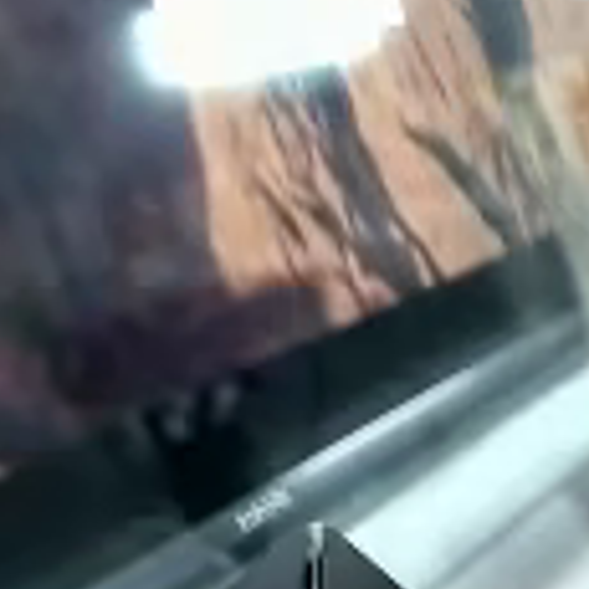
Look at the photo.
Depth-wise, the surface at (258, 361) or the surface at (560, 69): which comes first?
The surface at (258, 361).
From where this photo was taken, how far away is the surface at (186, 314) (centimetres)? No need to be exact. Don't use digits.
Forty centimetres.
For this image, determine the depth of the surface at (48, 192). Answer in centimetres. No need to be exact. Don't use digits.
Thirty-seven centimetres.
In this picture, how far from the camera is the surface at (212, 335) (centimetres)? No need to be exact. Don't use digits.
Forty-one centimetres.
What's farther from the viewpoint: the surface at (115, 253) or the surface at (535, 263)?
The surface at (535, 263).
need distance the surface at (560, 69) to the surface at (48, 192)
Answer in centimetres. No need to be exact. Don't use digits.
Thirty-three centimetres.
